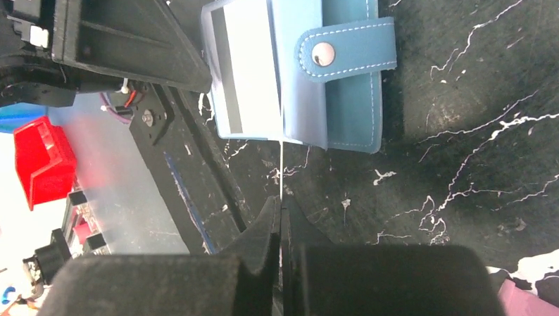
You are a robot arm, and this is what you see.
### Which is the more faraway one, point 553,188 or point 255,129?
point 255,129

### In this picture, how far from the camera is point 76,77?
308 millimetres

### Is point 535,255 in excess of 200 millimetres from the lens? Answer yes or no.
no

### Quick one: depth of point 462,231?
153 millimetres

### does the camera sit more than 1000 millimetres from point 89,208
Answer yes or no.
no

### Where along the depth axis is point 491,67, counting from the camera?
129 millimetres

